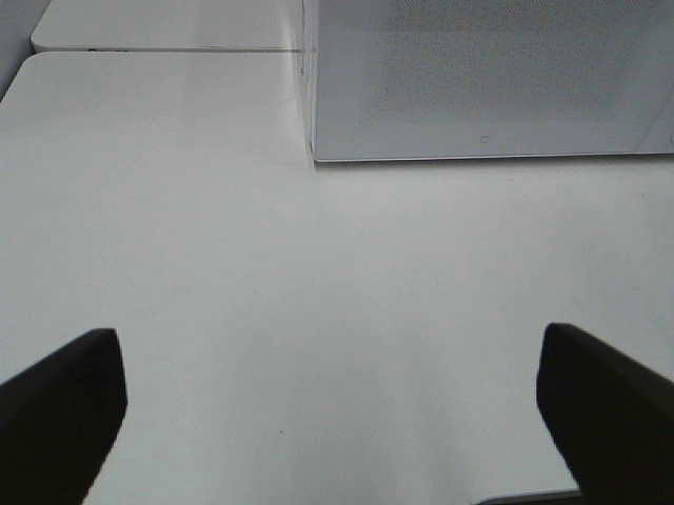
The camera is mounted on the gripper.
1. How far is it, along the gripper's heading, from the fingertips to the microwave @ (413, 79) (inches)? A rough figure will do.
15
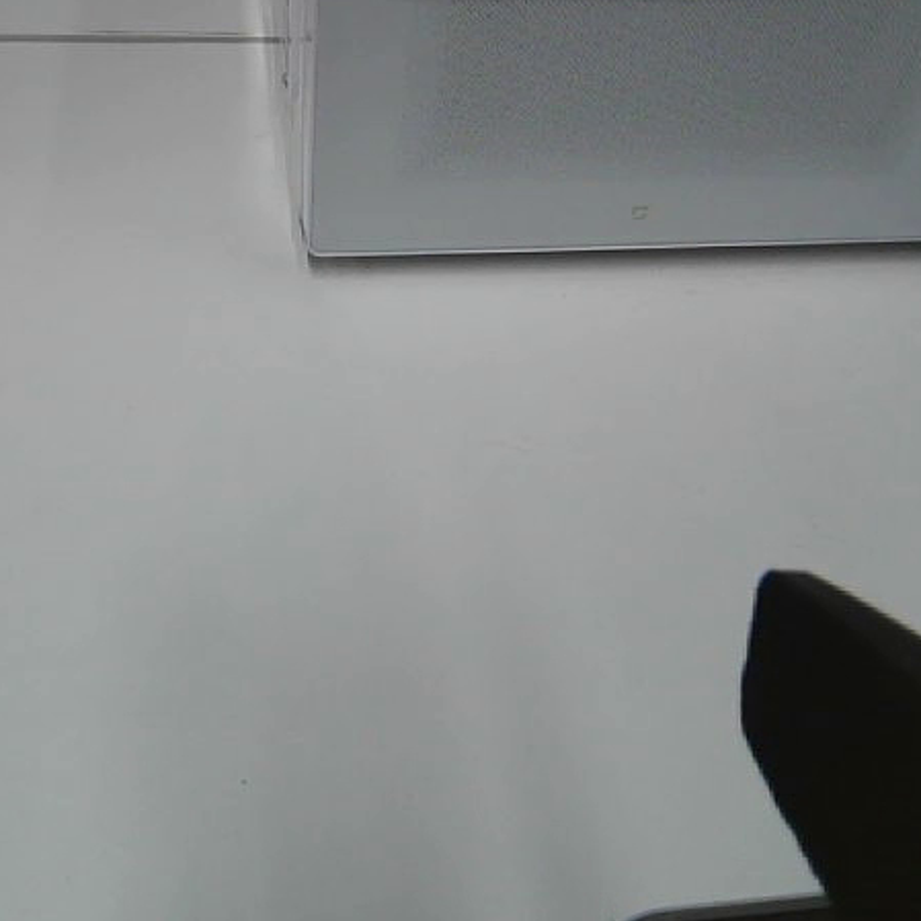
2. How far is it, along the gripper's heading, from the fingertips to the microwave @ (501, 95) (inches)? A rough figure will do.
15
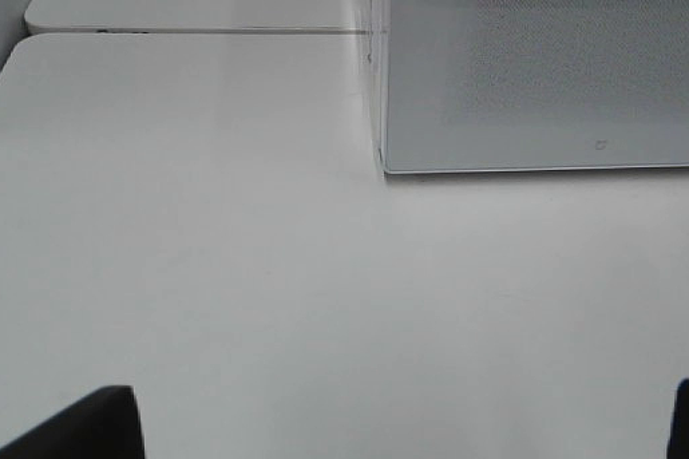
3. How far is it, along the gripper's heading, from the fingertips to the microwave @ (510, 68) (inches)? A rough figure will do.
15
